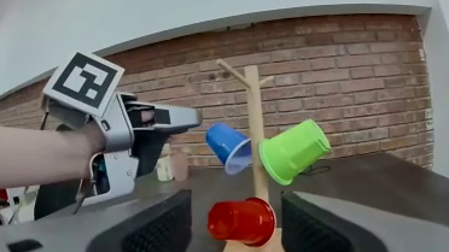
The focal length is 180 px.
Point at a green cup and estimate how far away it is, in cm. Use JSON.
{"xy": [297, 147], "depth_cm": 21.7}
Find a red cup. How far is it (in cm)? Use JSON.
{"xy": [233, 221], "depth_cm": 19.4}
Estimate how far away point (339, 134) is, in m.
0.758
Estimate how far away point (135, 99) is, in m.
0.192
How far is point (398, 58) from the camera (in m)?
0.705
